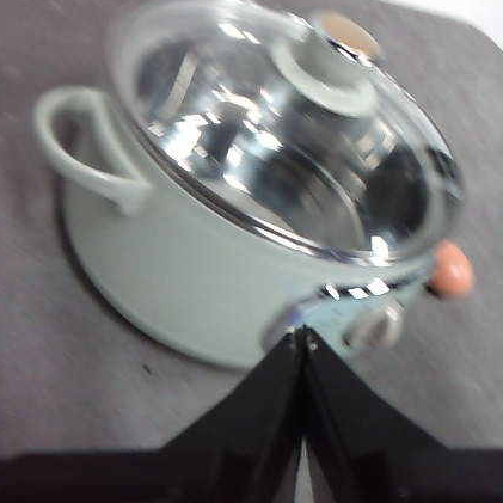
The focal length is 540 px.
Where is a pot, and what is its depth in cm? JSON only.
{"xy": [185, 262], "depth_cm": 27.5}
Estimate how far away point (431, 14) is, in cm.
110.4
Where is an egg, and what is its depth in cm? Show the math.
Position in the image: (453, 269)
Endpoints: (447, 298), (460, 248)
Apparent span = √((460 - 447)² + (298 - 248)²) = 52 px
Physical span ≈ 4.9 cm
Depth = focal length × physical span / apparent span = 540 × 4.9 / 52 = 50.9 cm
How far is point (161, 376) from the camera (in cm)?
33.4
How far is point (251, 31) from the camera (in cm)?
38.7
